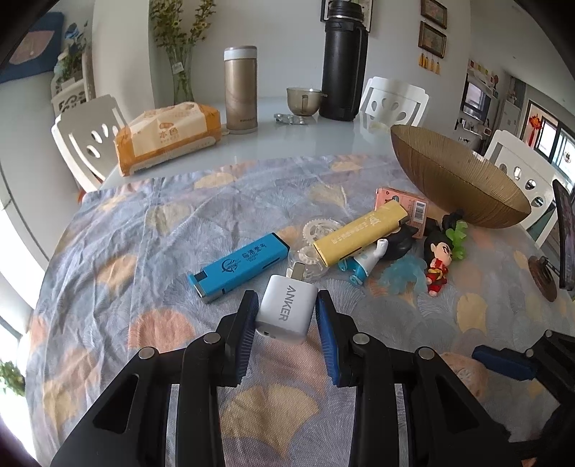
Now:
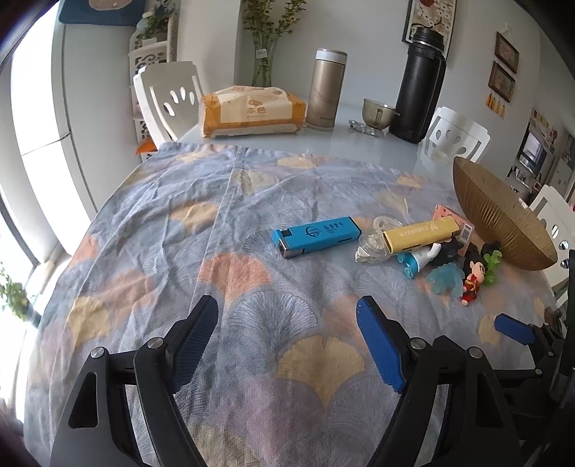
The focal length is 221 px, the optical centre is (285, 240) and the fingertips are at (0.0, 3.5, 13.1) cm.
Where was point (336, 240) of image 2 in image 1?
[260, 267]
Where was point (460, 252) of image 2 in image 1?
[417, 235]
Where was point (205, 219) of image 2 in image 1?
[126, 276]
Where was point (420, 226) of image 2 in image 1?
[357, 223]
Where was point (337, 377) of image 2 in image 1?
[288, 425]
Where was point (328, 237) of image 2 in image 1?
[248, 268]
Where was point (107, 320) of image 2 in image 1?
[71, 401]
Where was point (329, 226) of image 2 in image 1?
[249, 253]
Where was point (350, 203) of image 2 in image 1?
[276, 212]
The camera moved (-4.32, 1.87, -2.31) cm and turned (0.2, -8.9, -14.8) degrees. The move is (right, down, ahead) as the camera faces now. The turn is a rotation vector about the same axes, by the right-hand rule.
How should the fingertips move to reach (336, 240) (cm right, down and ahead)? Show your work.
Match in image 1: (260, 267)
Lens distortion: small
Corrected for the turn = (260, 267) rotated by (-0.2, 8.9, 14.8) degrees = (288, 265)
Disparity in x = 288 - 336 = -48 px
Pixels from centre = 288 - 285 = 3 px
Depth = (focal length * move right - pixels from centre * move ahead) / disparity = (221 * (-4.32) - 3 * (-2.31)) / (-48) = (-954.72 - (-6.93)) / (-48) = -947.79 / (-48) = 19.7 cm
Right of the camera = (x - centre x) * depth / focal length = (336 - 285) * 19.7 / 221 = 4.5 cm
Down from the camera = (y - centre y) * depth / focal length = (240 - 240) * 19.7 / 221 = 0.0 cm
From the fingertips = (right, down, depth) - fingertips = (4.5, 0.0, 19.7) - (0.0, 3.5, 13.1) = (4.5, -3.5, 6.6) cm
Is that point where the fingertips would close? no
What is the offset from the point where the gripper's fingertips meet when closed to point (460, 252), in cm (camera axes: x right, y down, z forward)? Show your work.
Match in image 1: (417, 235)
Lens distortion: significant, but it mostly cancels in the depth
Corrected for the turn = (417, 235) rotated by (-0.2, 8.9, 14.8) degrees = (465, 278)
Disparity in y = 278 - 252 = 26 px
Pixels from centre = 278 - 240 = 38 px
Depth = (focal length * move down - pixels from centre * move ahead) / disparity = (221 * 1.87 - 38 * (-2.31)) / 26 = (413.27 - (-87.78)) / 26 = 501.05 / 26 = 19.3 cm
Right of the camera: about 20.0 cm
Down from the camera: about 1.4 cm
From the fingertips = (right, down, depth) - fingertips = (20.0, 1.4, 19.3) - (0.0, 3.5, 13.1) = (20.0, -2.1, 6.2) cm
Is that point where the fingertips would close? no
